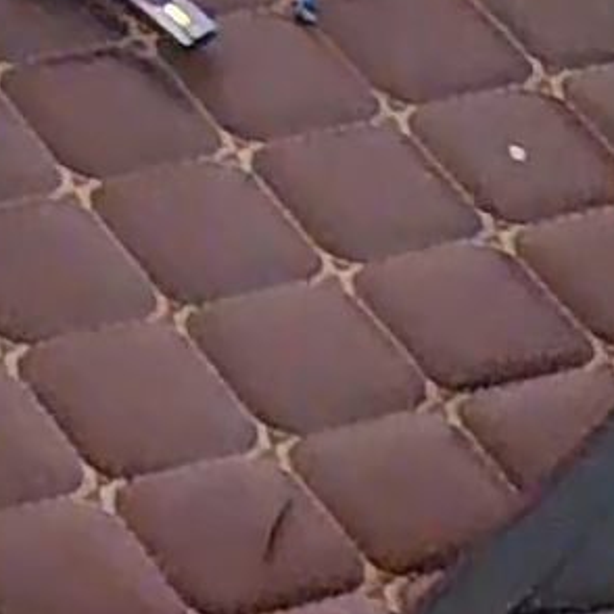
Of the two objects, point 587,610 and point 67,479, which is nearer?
point 587,610

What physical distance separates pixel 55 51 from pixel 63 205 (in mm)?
47

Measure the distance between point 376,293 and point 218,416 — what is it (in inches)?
2.10

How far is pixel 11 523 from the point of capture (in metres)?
0.39

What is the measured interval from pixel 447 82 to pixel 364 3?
0.04 metres

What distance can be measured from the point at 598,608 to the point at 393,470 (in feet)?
0.38

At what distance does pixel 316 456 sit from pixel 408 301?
4.8 cm

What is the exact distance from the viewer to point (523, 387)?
39.0cm

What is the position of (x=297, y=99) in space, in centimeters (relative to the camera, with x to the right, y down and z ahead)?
(-0.3, -5.9, 41.5)

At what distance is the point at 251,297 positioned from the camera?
0.40m

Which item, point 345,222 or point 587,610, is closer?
point 587,610

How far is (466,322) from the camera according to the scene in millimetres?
396

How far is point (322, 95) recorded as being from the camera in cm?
41.5

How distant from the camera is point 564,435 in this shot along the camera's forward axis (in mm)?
386

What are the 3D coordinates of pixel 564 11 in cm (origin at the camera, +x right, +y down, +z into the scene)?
(7.5, -8.5, 41.8)

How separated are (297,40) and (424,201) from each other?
0.200 feet

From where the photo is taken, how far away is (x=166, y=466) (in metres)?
0.39

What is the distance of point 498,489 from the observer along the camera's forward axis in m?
0.38

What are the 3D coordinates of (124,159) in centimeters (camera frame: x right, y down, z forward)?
(-5.1, -4.1, 41.6)

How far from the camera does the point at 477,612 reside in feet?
0.92
